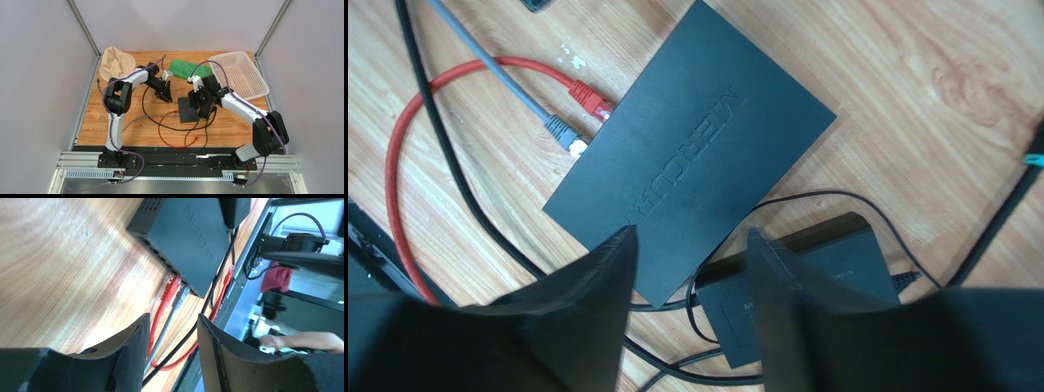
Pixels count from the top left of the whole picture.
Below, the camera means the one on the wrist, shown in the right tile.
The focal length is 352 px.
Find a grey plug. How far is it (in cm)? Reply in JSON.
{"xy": [564, 135], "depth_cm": 22.3}
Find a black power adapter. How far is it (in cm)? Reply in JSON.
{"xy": [852, 263], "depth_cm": 18.9}
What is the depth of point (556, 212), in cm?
22.4
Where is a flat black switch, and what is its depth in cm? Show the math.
Location: (699, 155)
Endpoints: (620, 102), (747, 213)
Size in pixels = sqrt((747 - 620)**2 + (213 - 102)**2) = 169 px
Actual size ~ 9.9 cm
Distance = focal length * actual size / size in pixels = 352 * 9.9 / 169 = 20.6 cm
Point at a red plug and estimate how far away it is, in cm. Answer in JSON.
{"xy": [590, 99], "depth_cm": 21.7}
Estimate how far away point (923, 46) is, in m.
0.198
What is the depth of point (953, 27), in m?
0.195
